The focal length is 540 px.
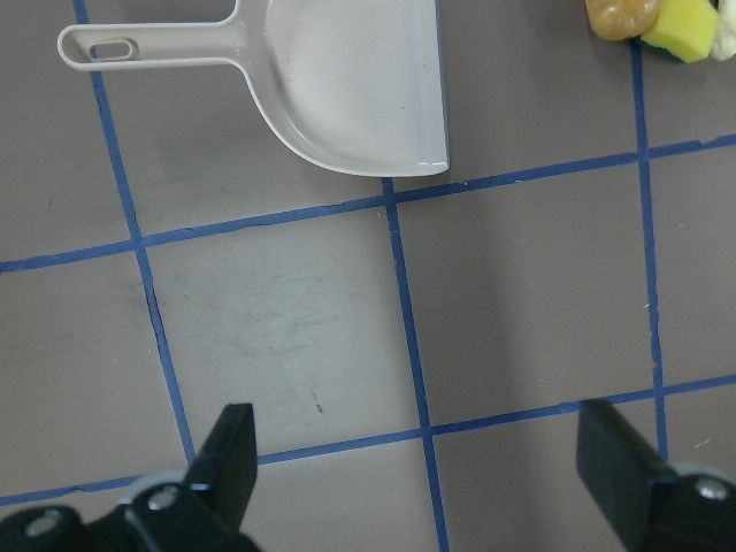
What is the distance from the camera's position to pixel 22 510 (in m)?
0.545

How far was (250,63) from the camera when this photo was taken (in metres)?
0.430

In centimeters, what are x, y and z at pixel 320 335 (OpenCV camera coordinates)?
(-5.5, 5.8, 51.9)

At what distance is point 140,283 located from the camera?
50.5cm

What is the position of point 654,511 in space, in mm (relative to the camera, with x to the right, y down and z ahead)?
(43, 37, 83)

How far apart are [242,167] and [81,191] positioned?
0.148 m

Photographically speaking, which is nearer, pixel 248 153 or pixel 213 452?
pixel 213 452

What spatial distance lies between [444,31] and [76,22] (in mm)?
319

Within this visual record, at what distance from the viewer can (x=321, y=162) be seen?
476 mm

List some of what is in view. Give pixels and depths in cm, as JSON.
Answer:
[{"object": "dustpan", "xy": [345, 82], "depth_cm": 47.4}]

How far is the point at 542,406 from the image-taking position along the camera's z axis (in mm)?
540

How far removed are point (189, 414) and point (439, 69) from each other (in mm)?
404

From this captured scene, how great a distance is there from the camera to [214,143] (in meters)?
0.484

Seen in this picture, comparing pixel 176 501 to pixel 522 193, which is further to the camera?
pixel 522 193

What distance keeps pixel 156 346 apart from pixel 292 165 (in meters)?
0.218

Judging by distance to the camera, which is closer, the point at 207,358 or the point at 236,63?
the point at 236,63

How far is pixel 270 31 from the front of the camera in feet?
1.525

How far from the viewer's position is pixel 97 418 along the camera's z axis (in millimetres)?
529
